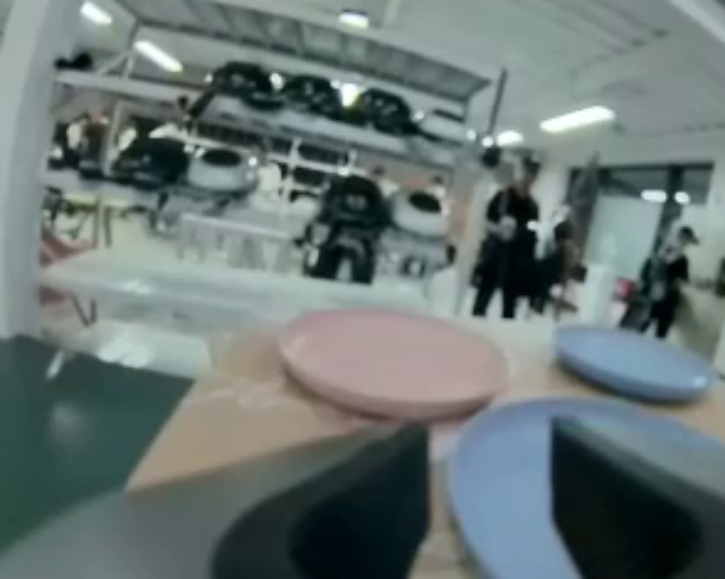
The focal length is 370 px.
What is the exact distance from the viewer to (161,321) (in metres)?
2.32

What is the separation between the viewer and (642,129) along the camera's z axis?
3.44 m

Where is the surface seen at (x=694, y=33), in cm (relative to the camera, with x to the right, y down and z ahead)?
(183.3, -151.4, 125.9)

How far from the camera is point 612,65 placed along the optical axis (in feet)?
7.41

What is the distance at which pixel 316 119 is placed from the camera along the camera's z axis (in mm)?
1391

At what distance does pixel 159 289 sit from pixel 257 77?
3.261 feet

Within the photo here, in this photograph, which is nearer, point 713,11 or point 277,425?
point 277,425

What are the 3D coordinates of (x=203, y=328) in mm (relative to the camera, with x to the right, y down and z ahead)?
(-972, 246, 2344)

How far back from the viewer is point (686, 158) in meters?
3.07

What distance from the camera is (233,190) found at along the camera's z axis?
61.55 inches

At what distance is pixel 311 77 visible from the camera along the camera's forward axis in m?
1.52

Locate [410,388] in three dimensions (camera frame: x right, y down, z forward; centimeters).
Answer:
(4.5, 10.0, 37.5)

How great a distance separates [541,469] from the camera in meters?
0.23

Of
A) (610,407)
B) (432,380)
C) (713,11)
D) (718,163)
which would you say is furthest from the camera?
(718,163)

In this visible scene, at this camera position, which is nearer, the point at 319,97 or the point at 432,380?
the point at 432,380

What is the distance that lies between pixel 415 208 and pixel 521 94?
3308mm

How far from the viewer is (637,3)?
1.28 metres

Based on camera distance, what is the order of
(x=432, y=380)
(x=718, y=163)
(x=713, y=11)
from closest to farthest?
(x=432, y=380), (x=713, y=11), (x=718, y=163)

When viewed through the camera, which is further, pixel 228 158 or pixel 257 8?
pixel 228 158

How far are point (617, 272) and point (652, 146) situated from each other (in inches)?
74.89

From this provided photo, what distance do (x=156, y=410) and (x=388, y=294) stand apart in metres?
1.26

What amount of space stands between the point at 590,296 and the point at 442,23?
3.86 meters

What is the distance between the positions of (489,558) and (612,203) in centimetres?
602.6
